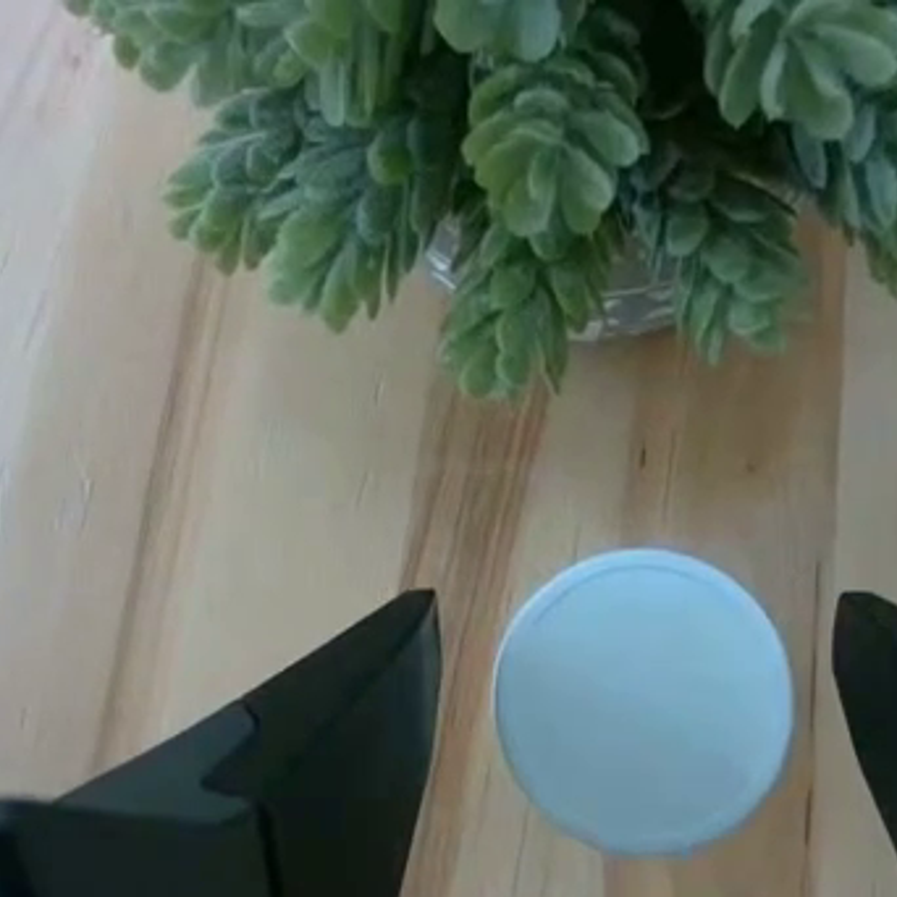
Q: So how far away from us is the white cap in this picture?
A: approx. 10.3 cm
Q: The white cap width?
A: approx. 3.6 cm
